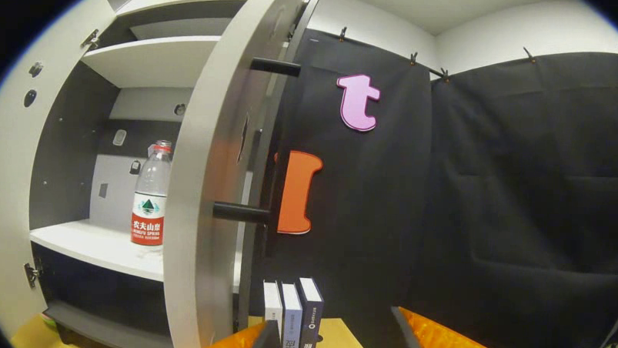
Query: So which is further, the surface at x=345, y=99 or the surface at x=302, y=255?
1. the surface at x=345, y=99 2. the surface at x=302, y=255
Result: 1.
Query: The surface at x=322, y=165 is how far from the camera?
1. 54.8 inches 2. 33.7 inches
Result: 2.
Query: Depth reading at the surface at x=302, y=51?
1. 19.9 inches 2. 36.0 inches
Result: 2.
Query: distance camera the surface at x=431, y=283
1. 53.1 inches 2. 30.9 inches 3. 91.2 inches 4. 18.0 inches
Result: 2.
Query: For this image, determine the depth of the surface at x=134, y=131.
1. 49.5 inches 2. 33.9 inches 3. 23.2 inches 4. 72.3 inches
Result: 3.
Query: Under 20 inches from the camera, the surface at x=382, y=123?
1. No 2. Yes
Result: 1.
Query: I'd like to know the distance between the surface at x=134, y=131 and the surface at x=431, y=283.
1. 23.7 inches 2. 47.3 inches 3. 94.6 inches
Result: 2.
